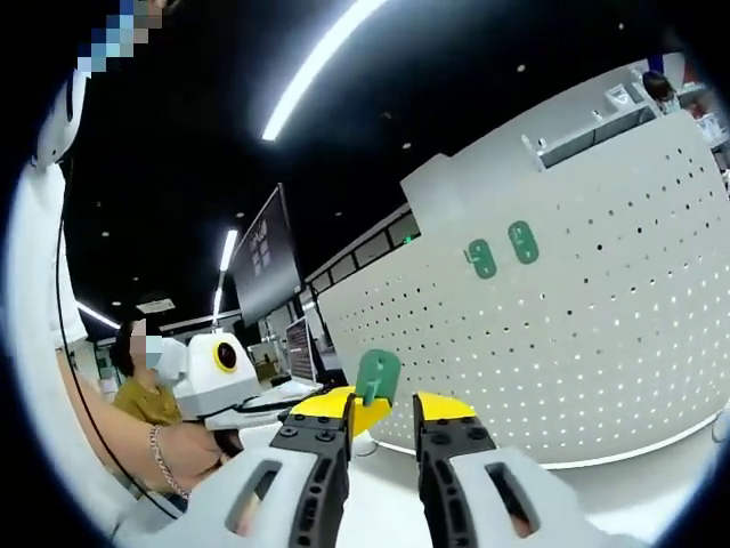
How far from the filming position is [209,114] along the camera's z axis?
1.195 metres

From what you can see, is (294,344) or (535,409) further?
(294,344)

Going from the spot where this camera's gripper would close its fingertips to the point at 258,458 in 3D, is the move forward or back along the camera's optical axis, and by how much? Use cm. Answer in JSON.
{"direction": "back", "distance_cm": 8.1}

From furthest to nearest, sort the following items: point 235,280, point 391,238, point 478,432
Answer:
point 391,238, point 235,280, point 478,432

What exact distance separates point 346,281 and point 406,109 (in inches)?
90.66

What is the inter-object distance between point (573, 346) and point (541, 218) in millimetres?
139

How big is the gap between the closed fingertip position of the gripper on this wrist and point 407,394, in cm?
28.1

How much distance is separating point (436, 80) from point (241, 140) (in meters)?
1.864

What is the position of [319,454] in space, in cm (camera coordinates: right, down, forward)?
(-1.8, 5.1, 5.6)

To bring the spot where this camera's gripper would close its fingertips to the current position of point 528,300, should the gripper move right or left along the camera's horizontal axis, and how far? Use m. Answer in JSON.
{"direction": "right", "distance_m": 0.147}

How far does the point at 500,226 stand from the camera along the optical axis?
0.761 feet

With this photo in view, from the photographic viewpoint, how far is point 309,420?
7.3 centimetres

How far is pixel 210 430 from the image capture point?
0.120 meters

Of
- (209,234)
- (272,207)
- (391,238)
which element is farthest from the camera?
(391,238)

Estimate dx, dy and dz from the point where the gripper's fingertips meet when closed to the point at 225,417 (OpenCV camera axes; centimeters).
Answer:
(-12.2, 4.2, -0.1)

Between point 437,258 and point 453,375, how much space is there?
6.30 inches

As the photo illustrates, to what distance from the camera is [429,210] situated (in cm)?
285.9

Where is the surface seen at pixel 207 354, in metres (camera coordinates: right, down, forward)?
(-0.136, 0.058, 0.149)

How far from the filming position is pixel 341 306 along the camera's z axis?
18.22 inches

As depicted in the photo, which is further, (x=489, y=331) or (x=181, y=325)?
(x=181, y=325)

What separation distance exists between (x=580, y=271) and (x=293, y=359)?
1014 mm

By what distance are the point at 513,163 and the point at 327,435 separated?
2.938 m

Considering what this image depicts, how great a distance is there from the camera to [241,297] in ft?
3.237

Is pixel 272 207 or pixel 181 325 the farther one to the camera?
pixel 181 325

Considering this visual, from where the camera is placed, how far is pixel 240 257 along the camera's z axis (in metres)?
0.955

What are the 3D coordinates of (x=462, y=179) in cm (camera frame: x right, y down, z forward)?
(102.5, -124.7, 267.1)

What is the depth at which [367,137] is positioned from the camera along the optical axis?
88.10 inches
